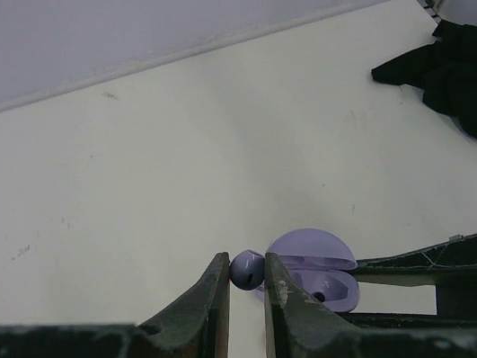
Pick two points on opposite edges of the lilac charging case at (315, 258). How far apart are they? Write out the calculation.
Real span ~ 4.7 cm
Edges: (289, 232), (358, 301)
Apparent span = sqrt((358 - 289)**2 + (301 - 232)**2) = 98 px
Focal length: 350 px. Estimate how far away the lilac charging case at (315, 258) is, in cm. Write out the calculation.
Depth = focal length * real span / apparent span = 350 * 4.7 / 98 = 16.8 cm
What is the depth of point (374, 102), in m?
0.613
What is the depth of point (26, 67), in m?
0.552
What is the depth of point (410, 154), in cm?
57.1
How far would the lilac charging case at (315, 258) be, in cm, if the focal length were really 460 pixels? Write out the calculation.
Depth = focal length * real span / apparent span = 460 * 4.7 / 98 = 22.1 cm
